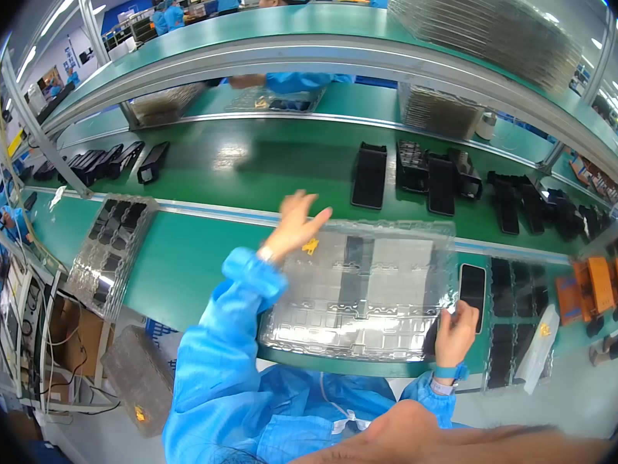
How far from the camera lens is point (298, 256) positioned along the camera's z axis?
0.49 m

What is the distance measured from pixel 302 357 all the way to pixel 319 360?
4.3 cm

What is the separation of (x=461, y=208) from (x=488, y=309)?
285 mm

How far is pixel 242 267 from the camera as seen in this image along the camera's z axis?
355mm

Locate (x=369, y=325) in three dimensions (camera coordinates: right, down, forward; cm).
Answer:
(11.0, 17.3, 40.5)

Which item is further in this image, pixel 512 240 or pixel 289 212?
pixel 512 240

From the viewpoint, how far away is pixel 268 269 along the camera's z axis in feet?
1.20

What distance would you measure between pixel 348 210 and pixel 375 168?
0.14 m

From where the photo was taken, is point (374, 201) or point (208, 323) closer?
point (208, 323)

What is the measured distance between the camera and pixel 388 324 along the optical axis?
0.40 metres

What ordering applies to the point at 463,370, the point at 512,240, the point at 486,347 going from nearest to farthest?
1. the point at 463,370
2. the point at 486,347
3. the point at 512,240

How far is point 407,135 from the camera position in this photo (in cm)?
73.2

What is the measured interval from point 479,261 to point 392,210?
0.876 feet

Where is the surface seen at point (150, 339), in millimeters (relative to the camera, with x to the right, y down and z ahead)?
(-630, 422, 713)

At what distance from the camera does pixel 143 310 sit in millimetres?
462

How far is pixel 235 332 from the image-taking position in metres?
0.34

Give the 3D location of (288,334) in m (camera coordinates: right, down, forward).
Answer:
(-0.039, 0.193, 0.420)

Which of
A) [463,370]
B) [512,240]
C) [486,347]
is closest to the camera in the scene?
[463,370]

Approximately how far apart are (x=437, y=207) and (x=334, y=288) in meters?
0.35

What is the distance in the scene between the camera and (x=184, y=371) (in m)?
0.26

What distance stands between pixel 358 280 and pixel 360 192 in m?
0.24

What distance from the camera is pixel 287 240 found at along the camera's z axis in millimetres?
378
